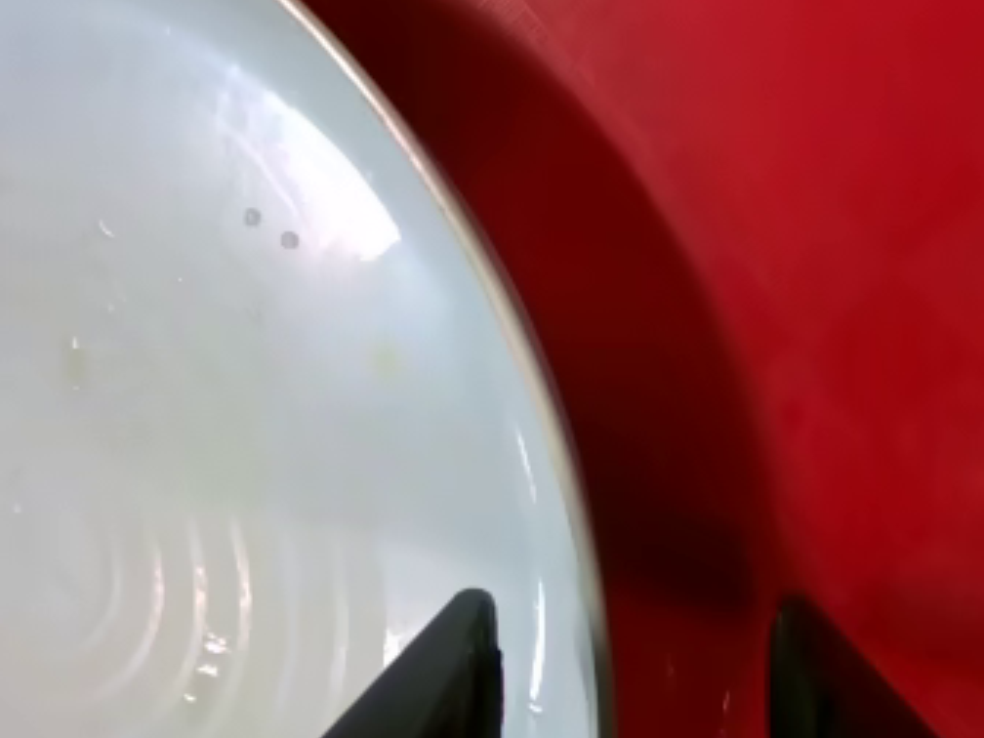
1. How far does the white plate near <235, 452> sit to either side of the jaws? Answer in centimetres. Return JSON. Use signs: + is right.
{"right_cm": -4.8}
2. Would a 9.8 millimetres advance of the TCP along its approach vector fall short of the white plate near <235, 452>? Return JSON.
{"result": true}
